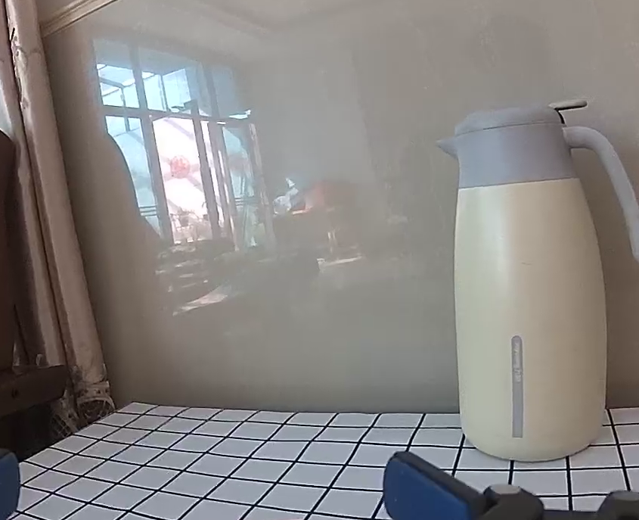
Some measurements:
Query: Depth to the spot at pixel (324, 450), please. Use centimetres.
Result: ~50.1 cm
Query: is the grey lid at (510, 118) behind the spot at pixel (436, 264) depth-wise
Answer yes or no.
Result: no
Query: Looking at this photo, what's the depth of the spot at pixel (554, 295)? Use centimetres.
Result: ~40.5 cm
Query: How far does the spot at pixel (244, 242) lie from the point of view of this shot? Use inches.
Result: ~25.7 in
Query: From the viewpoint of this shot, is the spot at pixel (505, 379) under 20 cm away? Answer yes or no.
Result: no
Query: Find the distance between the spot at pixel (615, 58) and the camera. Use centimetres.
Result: ~48.0 cm
